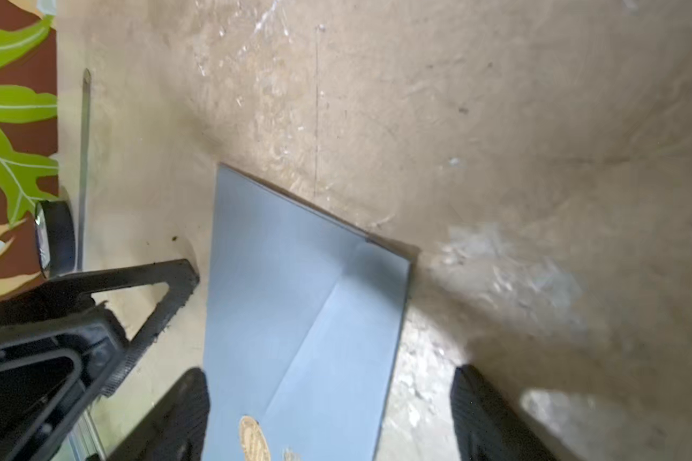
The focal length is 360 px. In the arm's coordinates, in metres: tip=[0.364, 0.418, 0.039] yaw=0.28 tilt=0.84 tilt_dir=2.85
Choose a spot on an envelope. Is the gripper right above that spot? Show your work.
Envelope: pixel (307, 286)
Going straight down, the gripper lands at: (382, 353)
Offset right in the image ~ -0.034 m
Offset up in the image ~ 0.012 m
Image right, in the arm's axes = (cos(yaw), sin(yaw)) = (cos(0.28), sin(0.28)) = (0.961, 0.276)
Image up, in the arm's axes = (-sin(yaw), cos(yaw)) = (-0.276, 0.961)
Move = offset right * image right + offset up * image up = -0.034 * (0.961, 0.276) + 0.012 * (-0.276, 0.961) = (-0.036, 0.002) m
Goal = tip + move = (0.364, 0.418) + (-0.036, 0.002) = (0.328, 0.420) m
Length of the move = sqrt((-0.036)**2 + 0.002**2) = 0.036 m
Lined up (within 0.02 m)? 0.036 >= 0.02, so no
